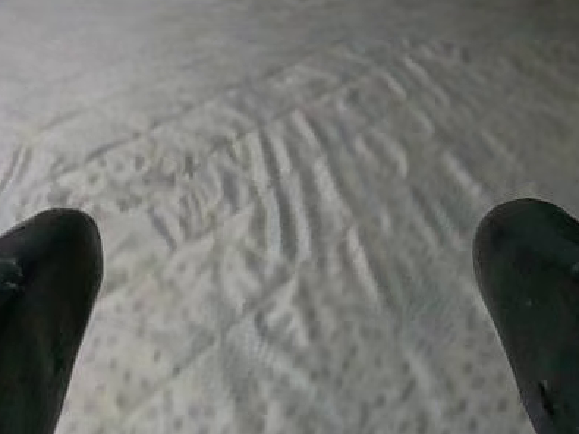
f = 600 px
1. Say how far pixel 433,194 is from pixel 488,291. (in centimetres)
About 52 cm
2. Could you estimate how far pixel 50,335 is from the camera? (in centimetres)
About 8 cm
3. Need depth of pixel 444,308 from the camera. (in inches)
About 19 in
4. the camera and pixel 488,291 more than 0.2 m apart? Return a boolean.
False
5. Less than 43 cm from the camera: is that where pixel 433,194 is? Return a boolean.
False
